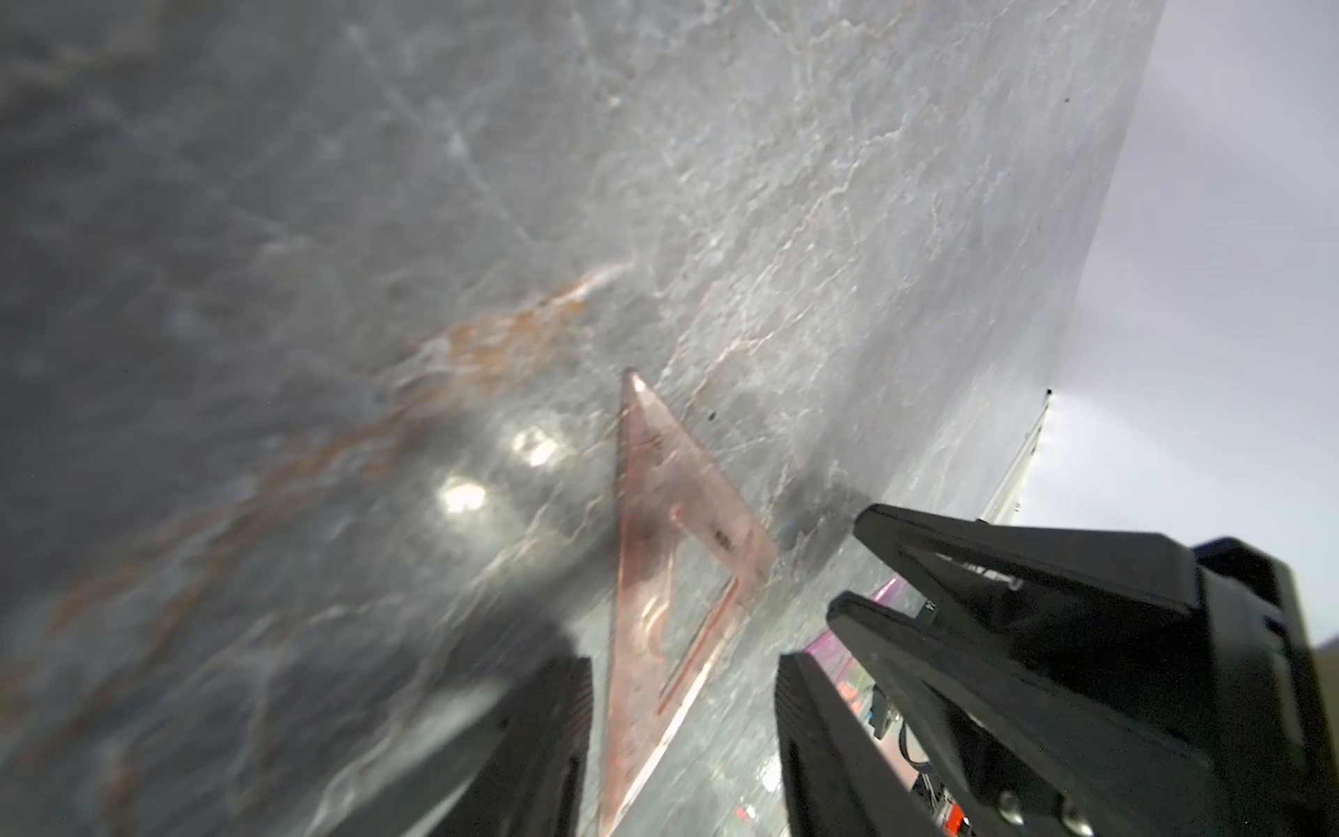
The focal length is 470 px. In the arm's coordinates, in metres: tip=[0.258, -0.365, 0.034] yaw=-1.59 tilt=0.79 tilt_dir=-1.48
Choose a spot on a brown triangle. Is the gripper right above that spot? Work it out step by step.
Brown triangle: pixel (671, 521)
Where the gripper would land: (628, 636)
Offset right in the image ≈ 0.013 m
Offset up in the image ≈ 0.023 m
Image right, in the arm's axes = (cos(yaw), sin(yaw)) = (cos(-1.59), sin(-1.59)) = (-0.019, -1.000)
Image up, in the arm's axes = (-sin(yaw), cos(yaw)) = (1.000, -0.019)
Move = offset right × image right + offset up × image up = 0.013 × (-0.019, -1.000) + 0.023 × (1.000, -0.019) = (0.023, -0.013) m
Goal = tip + move = (0.258, -0.365) + (0.023, -0.013) = (0.281, -0.378) m
Length of the move = √(0.023² + (-0.013)²) = 0.026 m
Lined up (within 0.02 m)? 0.026 ≥ 0.02, so no
